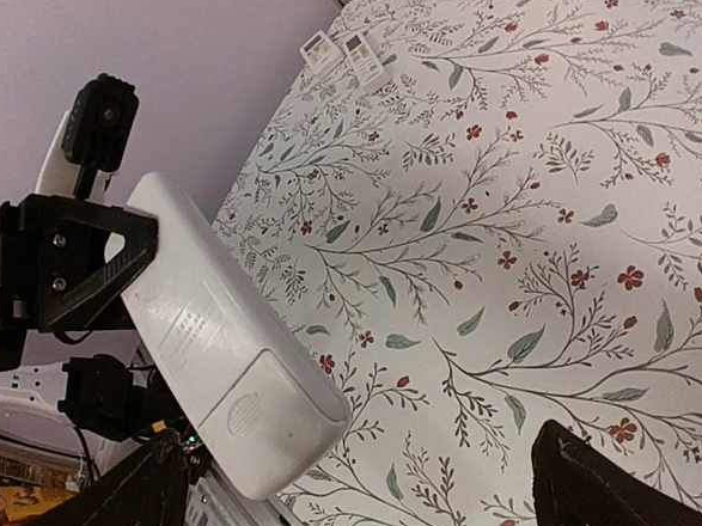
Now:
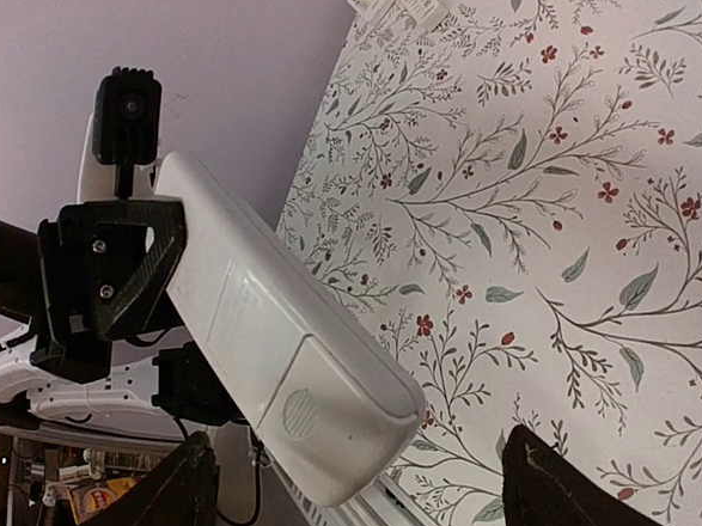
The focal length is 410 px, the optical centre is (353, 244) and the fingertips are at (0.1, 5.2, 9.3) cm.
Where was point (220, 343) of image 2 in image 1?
[174, 349]
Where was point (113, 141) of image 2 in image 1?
[86, 143]
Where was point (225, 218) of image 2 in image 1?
[199, 241]
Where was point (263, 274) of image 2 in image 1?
[231, 295]
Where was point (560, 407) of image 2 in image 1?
[447, 445]
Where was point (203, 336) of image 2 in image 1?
[156, 341]
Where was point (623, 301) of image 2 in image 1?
[511, 355]
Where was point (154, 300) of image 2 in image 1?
[106, 302]
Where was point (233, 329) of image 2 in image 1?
[191, 338]
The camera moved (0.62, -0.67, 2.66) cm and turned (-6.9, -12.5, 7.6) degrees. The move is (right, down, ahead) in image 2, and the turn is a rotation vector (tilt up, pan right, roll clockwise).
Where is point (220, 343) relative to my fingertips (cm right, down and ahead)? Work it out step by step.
In image 1: (174, 349)
Lens distortion: too large to triangulate
Depth ≈ 12.5 cm
Right of the camera ≈ -4.3 cm
Down from the camera ≈ 3.2 cm
Offset = (right, down, depth) - fingertips = (-4.3, 3.2, 12.5) - (0.1, 5.2, 9.3) = (-4.4, -2.0, 3.2) cm
Between the fingers? no
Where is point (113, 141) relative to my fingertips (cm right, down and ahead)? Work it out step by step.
In image 1: (86, 143)
Lens distortion: too large to triangulate
Depth ≈ 18.9 cm
Right of the camera ≈ -12.9 cm
Down from the camera ≈ -5.5 cm
Offset = (right, down, depth) - fingertips = (-12.9, -5.5, 18.9) - (0.1, 5.2, 9.3) = (-13.0, -10.7, 9.6) cm
Between the fingers? no
